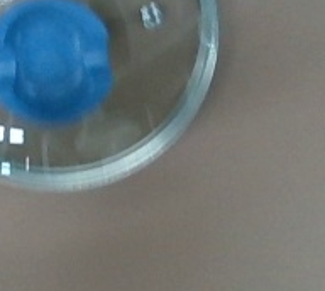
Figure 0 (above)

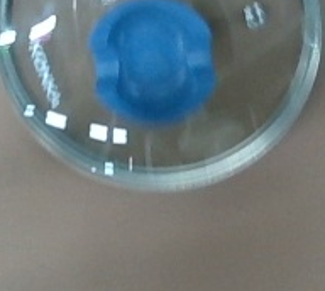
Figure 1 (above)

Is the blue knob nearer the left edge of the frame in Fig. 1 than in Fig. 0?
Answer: no
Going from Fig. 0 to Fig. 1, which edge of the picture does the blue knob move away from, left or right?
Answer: left
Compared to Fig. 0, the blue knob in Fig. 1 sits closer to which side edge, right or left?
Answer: right
